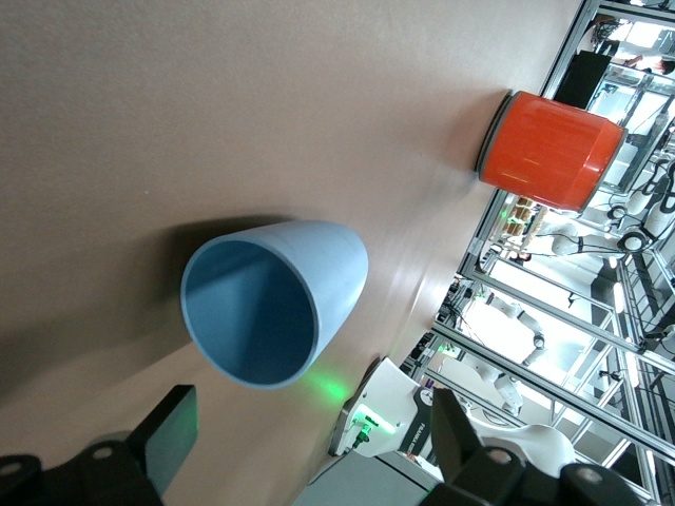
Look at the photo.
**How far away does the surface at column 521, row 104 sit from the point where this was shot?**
713 mm

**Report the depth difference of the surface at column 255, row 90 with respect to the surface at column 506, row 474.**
92 mm

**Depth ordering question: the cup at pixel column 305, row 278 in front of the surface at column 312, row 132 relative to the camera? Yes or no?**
yes

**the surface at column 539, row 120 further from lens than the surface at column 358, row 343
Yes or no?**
yes

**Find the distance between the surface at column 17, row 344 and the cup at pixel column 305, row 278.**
109 mm

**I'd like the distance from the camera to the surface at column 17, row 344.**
143 mm

